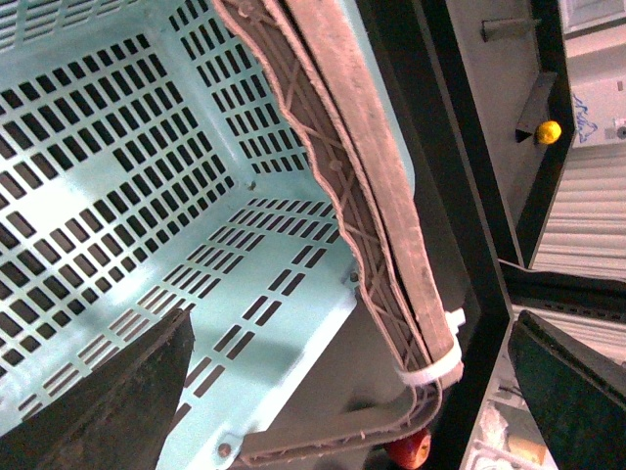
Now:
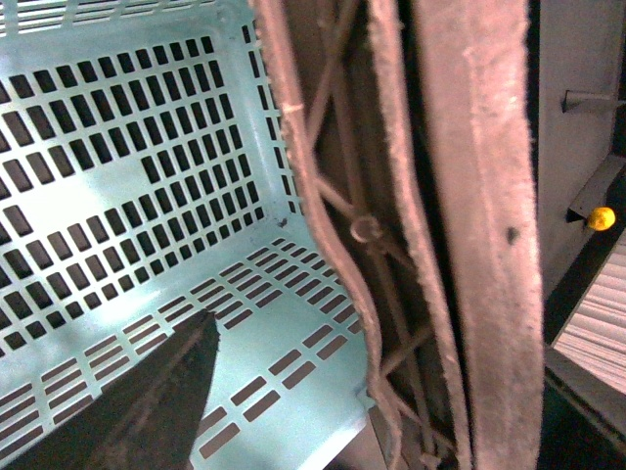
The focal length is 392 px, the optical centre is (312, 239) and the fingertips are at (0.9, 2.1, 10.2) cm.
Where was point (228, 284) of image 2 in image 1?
[218, 244]
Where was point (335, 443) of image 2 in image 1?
[334, 318]
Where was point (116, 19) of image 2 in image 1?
[59, 31]
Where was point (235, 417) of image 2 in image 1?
[249, 327]
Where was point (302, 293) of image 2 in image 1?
[282, 230]
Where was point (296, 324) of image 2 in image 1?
[283, 252]
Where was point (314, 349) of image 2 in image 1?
[301, 263]
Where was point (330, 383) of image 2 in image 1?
[319, 281]
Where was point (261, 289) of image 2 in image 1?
[247, 238]
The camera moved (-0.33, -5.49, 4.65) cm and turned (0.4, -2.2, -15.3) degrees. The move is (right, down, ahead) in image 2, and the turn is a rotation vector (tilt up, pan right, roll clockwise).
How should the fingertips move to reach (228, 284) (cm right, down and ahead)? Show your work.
In image 1: (218, 244)
Lens distortion: small
With the camera's turn undone = (218, 244) rotated by (-0.4, 2.2, 15.3) degrees = (235, 224)
Parallax in y = 224 - 284 = -60 px
Pixels from centre = 224 - 239 = -15 px
Depth = (focal length * move down - pixels from centre * move ahead) / parallax = (392 * (-5.49) - (-15) * 4.65) / (-60) = (-2152.08 - (-69.75)) / (-60) = -2082.33 / (-60) = 34.7 cm
Right of the camera = (x - centre x) * depth / focal length = (228 - 312) * 34.7 / 392 = -7.4 cm
Down from the camera = (y - centre y) * depth / focal length = (284 - 239) * 34.7 / 392 = 4.0 cm
Offset = (right, down, depth) - fingertips = (-7.4, 4.0, 34.7) - (0.9, 2.1, 10.2) = (-8.3, 1.9, 24.5) cm
Between the fingers? no
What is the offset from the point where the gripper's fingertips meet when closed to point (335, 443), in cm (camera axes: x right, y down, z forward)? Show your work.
In image 1: (334, 318)
Lens distortion: small
With the camera's turn undone = (334, 318) rotated by (-0.4, 2.2, 15.3) degrees = (327, 326)
Parallax in y = 326 - 443 = -117 px
Pixels from centre = 326 - 239 = 87 px
Depth = (focal length * move down - pixels from centre * move ahead) / parallax = (392 * (-5.49) - 87 * 4.65) / (-117) = (-2152.08 - 404.55) / (-117) = -2556.63 / (-117) = 21.9 cm
Right of the camera = (x - centre x) * depth / focal length = (335 - 312) * 21.9 / 392 = 1.3 cm
Down from the camera = (y - centre y) * depth / focal length = (443 - 239) * 21.9 / 392 = 11.4 cm
Offset = (right, down, depth) - fingertips = (1.3, 11.4, 21.9) - (0.9, 2.1, 10.2) = (0.4, 9.3, 11.7) cm
Between the fingers? no
